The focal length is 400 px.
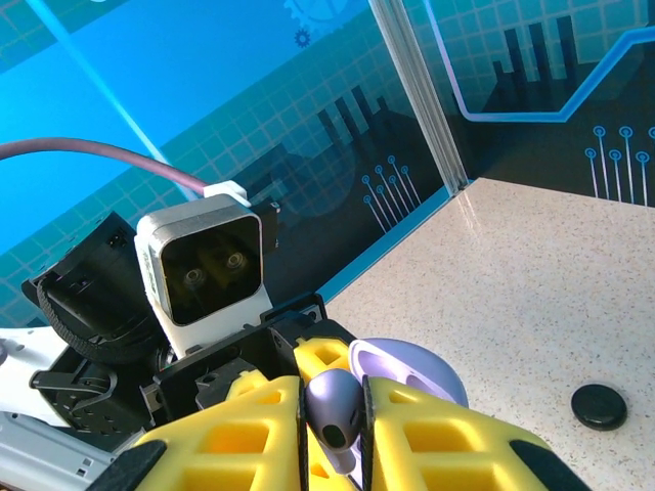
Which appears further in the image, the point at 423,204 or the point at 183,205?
the point at 423,204

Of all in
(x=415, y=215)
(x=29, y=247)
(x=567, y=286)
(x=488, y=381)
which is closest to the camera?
(x=488, y=381)

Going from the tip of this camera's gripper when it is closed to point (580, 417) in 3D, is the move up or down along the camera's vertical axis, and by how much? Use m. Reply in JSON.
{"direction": "down", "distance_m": 0.141}

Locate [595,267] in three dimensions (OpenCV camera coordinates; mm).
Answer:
(376, 25, 561)

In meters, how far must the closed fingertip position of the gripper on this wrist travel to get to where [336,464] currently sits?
0.020

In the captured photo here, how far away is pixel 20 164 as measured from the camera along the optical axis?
58.8cm

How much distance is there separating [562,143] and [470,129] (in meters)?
0.202

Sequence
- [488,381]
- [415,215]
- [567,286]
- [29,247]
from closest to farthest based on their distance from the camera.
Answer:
[488,381]
[567,286]
[29,247]
[415,215]

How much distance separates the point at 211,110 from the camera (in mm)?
685

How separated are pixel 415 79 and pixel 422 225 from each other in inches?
11.81

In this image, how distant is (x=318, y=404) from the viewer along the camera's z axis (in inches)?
3.15

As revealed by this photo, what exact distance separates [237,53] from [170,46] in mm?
108

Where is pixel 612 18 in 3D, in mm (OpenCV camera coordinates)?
(348, -284, 488)

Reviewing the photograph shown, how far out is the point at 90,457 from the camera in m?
0.426

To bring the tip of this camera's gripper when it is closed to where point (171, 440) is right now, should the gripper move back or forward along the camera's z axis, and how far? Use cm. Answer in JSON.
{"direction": "back", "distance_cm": 3.0}

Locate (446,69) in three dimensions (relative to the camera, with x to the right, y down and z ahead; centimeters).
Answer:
(22.6, -34.8, 76.6)

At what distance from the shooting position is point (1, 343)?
28.9 cm

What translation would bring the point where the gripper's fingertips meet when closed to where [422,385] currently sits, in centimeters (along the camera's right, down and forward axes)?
(2.7, 0.6, 2.7)

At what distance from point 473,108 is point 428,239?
0.268m

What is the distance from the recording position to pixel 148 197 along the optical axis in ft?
2.224

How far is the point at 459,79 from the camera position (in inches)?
29.76

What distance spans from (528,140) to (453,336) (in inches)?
15.15

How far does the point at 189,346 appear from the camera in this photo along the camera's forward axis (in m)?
0.183

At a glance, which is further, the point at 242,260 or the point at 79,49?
the point at 79,49

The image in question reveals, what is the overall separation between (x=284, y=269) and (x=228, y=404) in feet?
2.482

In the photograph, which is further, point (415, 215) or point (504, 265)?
point (415, 215)

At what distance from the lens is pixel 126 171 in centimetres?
65.2
